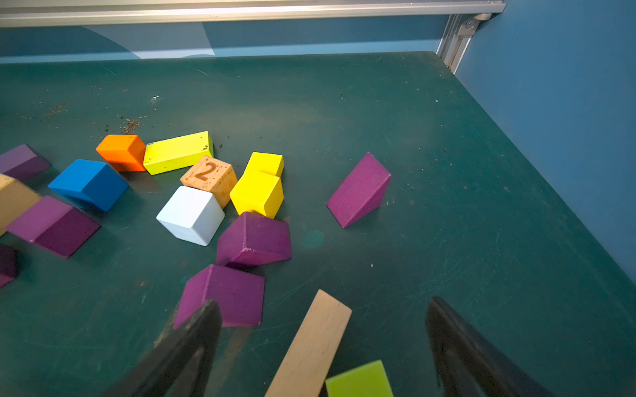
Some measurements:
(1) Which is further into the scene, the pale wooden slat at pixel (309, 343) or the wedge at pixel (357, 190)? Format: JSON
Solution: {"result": "wedge"}
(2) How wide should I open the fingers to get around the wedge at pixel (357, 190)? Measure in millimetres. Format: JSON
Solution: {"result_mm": 36}
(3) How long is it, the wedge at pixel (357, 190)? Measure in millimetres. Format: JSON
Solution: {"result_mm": 58}
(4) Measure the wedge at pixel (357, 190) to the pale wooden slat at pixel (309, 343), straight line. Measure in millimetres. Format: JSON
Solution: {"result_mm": 108}
